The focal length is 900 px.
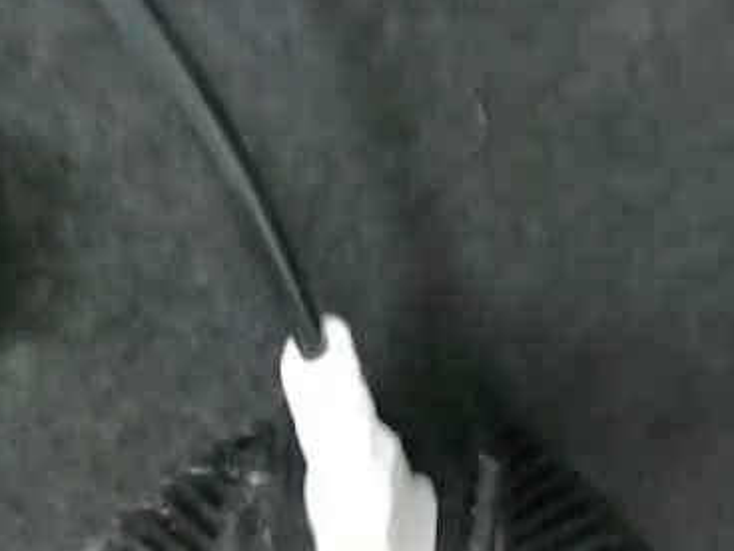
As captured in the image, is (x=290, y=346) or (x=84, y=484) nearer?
(x=290, y=346)

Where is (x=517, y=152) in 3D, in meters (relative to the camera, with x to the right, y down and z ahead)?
(0.017, -0.014, 0.104)

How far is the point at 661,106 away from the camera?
0.330 ft

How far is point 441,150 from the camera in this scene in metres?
0.10

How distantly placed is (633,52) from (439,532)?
7.0 centimetres

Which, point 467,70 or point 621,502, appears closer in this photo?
point 467,70

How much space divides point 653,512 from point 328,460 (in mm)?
50

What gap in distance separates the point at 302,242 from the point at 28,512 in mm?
61

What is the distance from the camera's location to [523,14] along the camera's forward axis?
97mm

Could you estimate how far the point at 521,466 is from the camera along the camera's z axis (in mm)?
112

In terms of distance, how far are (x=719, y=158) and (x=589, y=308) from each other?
0.02 metres

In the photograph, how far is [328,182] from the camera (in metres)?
0.11

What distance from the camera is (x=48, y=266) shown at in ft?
0.37

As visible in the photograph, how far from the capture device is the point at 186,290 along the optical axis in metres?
0.11

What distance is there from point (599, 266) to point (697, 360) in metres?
0.02

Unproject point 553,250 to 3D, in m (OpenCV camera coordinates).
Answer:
(0.022, -0.003, 0.109)

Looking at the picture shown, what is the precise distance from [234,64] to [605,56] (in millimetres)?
40

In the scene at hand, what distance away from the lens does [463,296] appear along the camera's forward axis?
0.11 meters

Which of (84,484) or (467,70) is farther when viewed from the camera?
(84,484)

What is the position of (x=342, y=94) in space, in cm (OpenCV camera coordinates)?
(-0.3, -2.0, 10.2)

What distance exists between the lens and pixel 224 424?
0.12 meters
